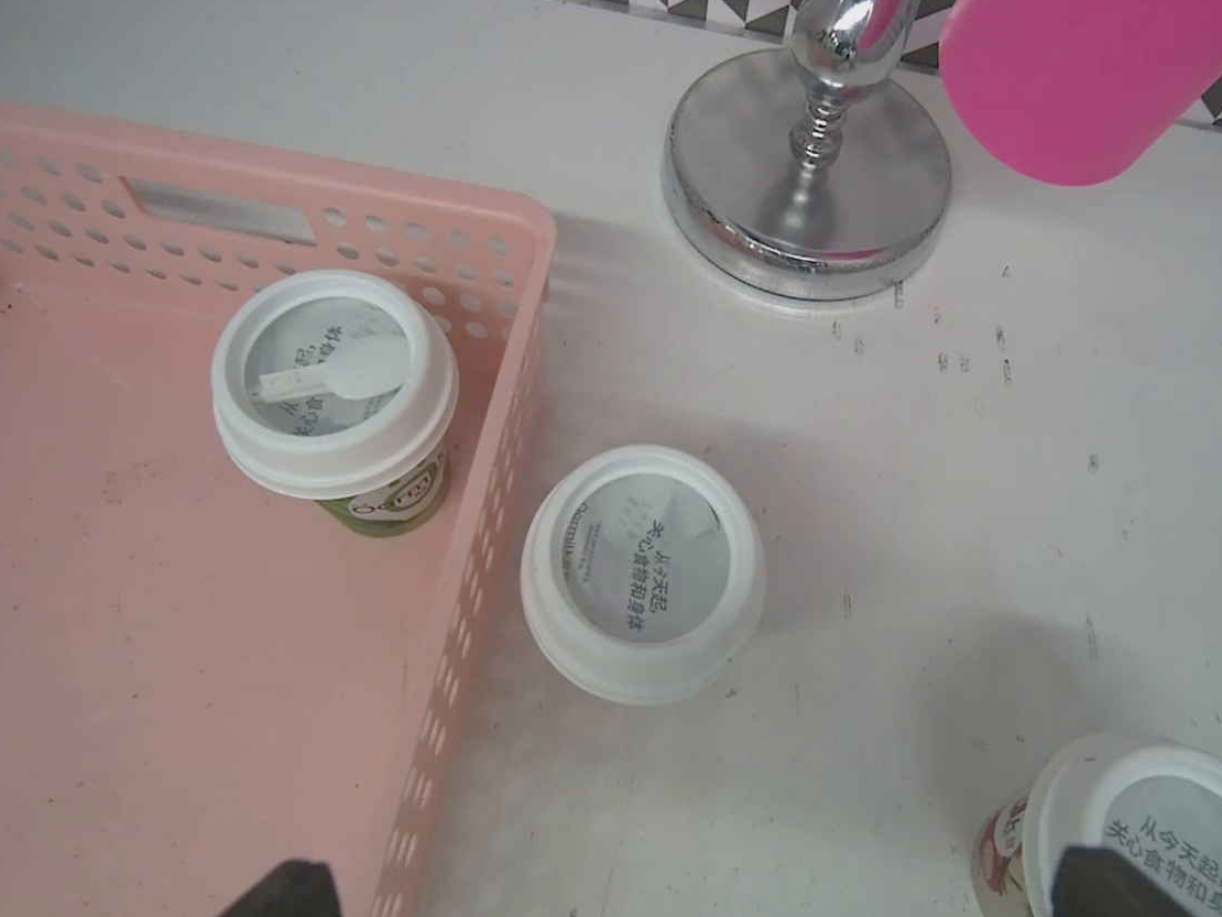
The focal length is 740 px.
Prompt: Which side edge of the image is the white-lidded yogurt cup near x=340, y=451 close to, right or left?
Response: Left

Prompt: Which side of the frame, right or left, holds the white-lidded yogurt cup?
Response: Left

